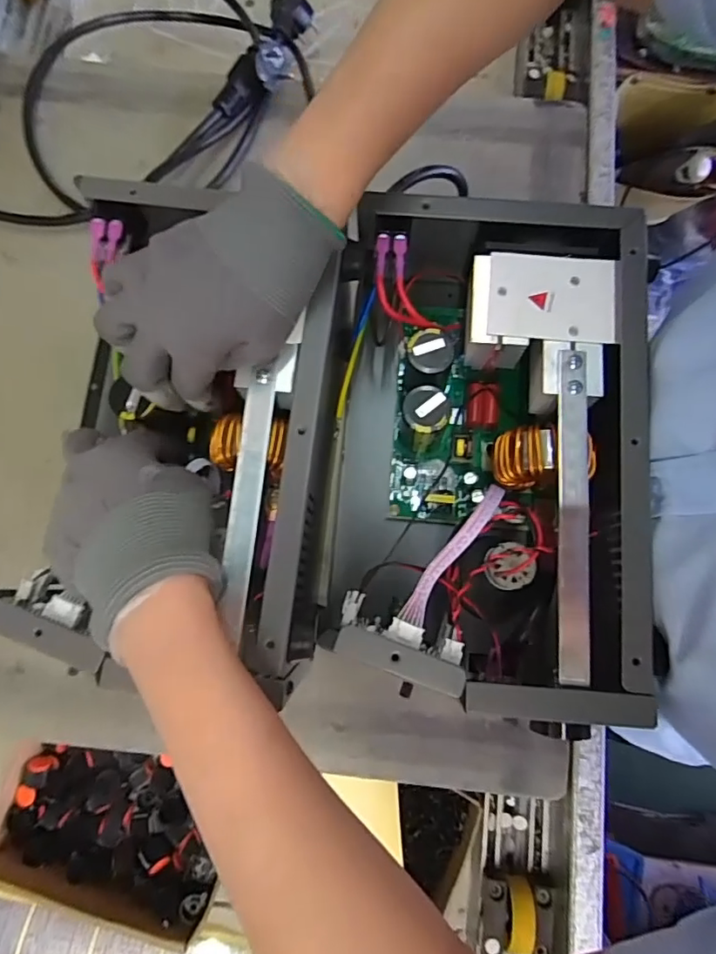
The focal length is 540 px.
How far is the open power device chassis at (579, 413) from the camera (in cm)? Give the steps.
Opposite edges: (493, 198), (489, 715)
Actual size ≈ 33.6 cm
Size in the image = sqrt((493 - 489)^2 + (715 - 198)^2) = 517 px
Distance = focal length * actual size / size in the image = 540 * 33.6 / 517 = 35.1 cm
